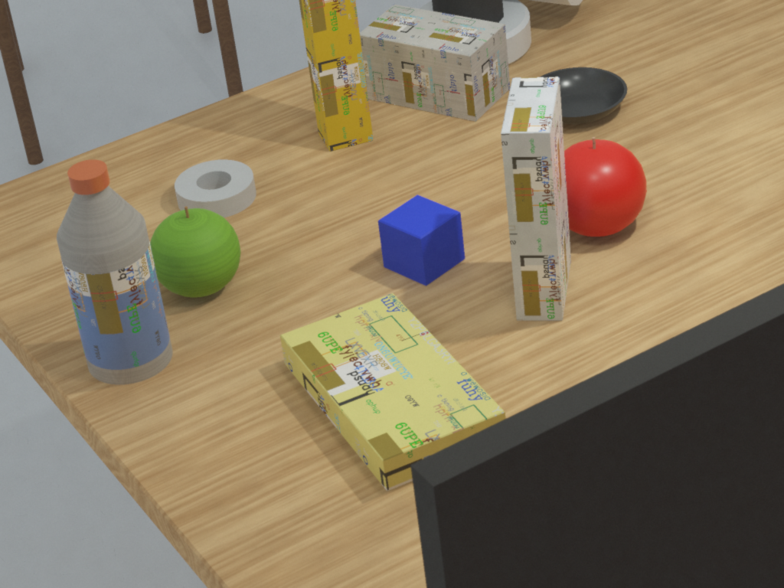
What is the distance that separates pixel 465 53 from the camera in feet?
5.82

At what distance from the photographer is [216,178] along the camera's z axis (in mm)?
1754

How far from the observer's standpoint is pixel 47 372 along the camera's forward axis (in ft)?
5.09

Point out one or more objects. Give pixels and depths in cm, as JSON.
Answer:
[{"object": "box", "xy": [537, 197], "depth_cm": 147.1}, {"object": "bowl", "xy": [588, 93], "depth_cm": 182.3}]

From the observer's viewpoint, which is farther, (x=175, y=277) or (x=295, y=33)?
(x=295, y=33)

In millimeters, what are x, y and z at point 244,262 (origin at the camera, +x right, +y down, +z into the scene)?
(-127, -27, 1654)

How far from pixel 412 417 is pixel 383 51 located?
20.75 inches

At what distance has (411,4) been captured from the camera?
151.40 inches

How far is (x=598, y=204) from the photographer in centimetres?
158.1

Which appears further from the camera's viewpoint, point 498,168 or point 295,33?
point 295,33

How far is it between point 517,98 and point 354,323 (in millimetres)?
217

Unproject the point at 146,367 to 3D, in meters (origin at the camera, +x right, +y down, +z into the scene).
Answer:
(-0.195, 0.058, 1.524)

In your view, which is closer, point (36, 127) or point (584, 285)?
point (584, 285)

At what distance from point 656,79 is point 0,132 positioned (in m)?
2.01

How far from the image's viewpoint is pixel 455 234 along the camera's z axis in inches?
62.99

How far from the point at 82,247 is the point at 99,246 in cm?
1.3

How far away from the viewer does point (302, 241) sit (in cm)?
167.2

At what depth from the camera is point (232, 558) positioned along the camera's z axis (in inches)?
52.95
